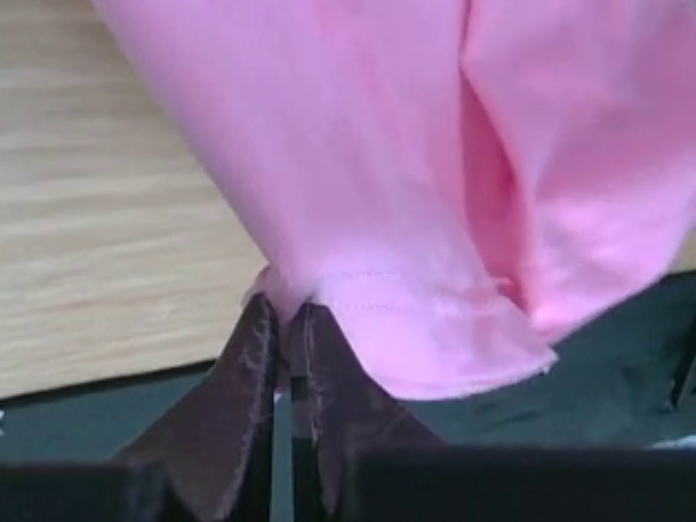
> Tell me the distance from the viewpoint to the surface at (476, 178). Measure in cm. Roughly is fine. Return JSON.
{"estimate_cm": 28}
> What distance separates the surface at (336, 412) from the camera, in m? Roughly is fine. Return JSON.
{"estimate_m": 0.10}
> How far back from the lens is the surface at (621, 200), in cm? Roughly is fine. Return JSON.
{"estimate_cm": 27}
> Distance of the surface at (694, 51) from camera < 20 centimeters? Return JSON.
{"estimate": false}
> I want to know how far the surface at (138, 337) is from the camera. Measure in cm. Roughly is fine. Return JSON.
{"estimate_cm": 28}
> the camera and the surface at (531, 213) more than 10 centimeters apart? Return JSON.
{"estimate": true}
